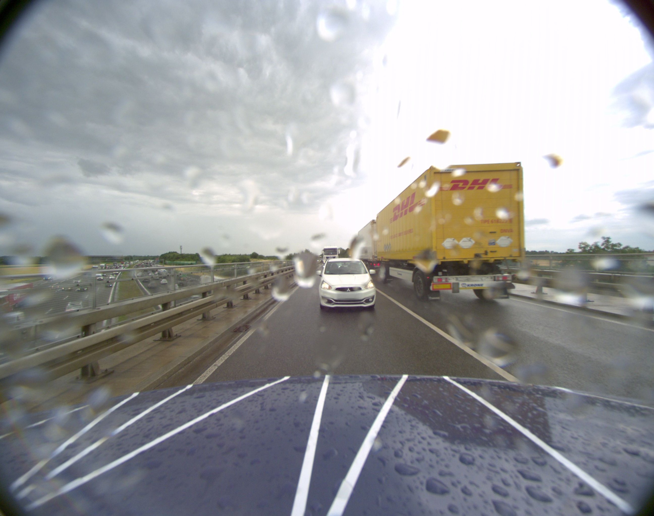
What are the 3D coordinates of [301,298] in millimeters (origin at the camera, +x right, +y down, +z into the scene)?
(-1107, 1563, 9390)

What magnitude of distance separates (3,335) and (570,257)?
8658 mm

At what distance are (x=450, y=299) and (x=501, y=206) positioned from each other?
228cm

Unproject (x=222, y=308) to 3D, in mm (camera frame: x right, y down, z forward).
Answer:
(-2615, 1177, 5653)

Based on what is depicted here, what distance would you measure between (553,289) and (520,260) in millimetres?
932

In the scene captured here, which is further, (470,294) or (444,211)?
(444,211)

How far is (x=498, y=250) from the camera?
4.31m

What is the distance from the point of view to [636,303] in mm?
5189

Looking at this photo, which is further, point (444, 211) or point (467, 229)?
point (444, 211)

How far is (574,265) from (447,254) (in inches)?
86.7

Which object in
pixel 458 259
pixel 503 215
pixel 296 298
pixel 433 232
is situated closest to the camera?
pixel 503 215

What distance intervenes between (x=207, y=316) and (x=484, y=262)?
5.66 meters

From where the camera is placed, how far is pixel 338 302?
5.78m

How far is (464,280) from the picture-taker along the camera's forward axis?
4939 millimetres

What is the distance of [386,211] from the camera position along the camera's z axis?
1123 cm

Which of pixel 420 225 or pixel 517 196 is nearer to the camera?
pixel 517 196

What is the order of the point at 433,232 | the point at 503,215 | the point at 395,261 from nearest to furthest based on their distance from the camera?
the point at 503,215, the point at 433,232, the point at 395,261

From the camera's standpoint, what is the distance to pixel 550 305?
457 centimetres

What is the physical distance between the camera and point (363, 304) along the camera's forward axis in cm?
656

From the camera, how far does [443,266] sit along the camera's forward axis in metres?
5.78

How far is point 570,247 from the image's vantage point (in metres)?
4.35

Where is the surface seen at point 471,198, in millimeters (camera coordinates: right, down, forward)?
(2762, -1185, 4413)

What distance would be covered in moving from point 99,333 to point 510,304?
6728 millimetres
